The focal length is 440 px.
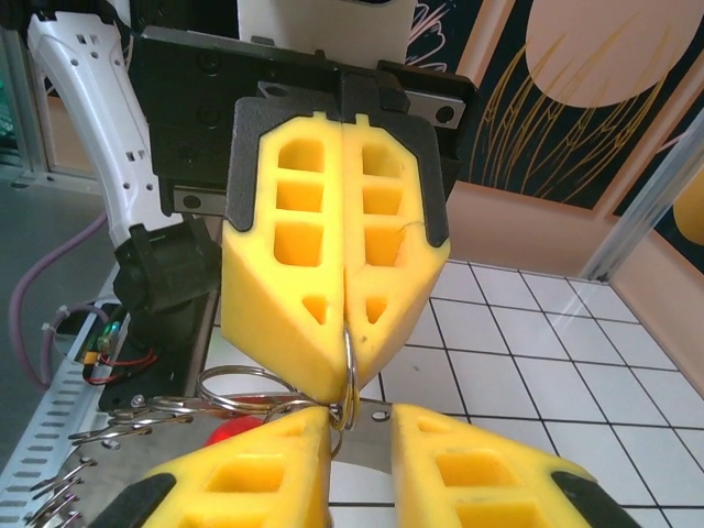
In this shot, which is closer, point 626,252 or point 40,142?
point 40,142

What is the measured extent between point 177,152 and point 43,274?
0.484m

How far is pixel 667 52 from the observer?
0.637m

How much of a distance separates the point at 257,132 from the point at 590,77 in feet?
2.359

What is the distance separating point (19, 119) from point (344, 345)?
0.724 metres

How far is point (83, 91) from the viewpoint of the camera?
1.183ft

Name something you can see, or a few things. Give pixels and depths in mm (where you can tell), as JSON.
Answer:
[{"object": "key", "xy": [351, 380], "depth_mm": 83}, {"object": "keyring", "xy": [349, 358]}]

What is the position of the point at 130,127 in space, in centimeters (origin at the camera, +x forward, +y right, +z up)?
(37.9, -19.5, 12.5)

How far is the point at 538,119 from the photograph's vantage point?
68.6cm

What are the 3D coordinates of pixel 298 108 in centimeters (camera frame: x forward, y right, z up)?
(10.7, -1.3, 4.0)

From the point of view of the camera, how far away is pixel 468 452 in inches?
2.75

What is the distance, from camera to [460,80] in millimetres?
138

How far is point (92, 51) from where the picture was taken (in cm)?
36.9

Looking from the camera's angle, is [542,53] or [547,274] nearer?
[542,53]

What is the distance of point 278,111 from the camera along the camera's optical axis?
104 mm

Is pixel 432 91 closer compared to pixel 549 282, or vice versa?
pixel 432 91

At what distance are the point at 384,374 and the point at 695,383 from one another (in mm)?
510

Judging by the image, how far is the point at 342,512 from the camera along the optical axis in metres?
0.384
